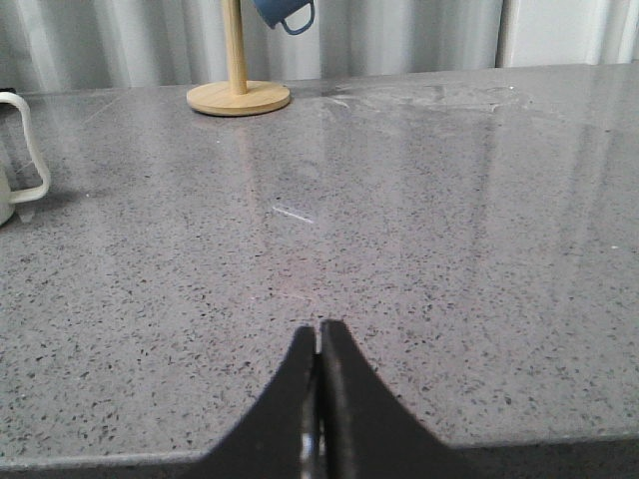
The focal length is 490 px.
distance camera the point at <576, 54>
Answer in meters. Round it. 0.71 m
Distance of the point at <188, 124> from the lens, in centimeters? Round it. 54 cm
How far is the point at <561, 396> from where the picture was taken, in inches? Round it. 7 in
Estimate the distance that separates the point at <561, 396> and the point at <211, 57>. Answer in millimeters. 668 mm
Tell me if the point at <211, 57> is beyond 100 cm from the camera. no
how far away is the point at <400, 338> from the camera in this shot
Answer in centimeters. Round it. 22 cm
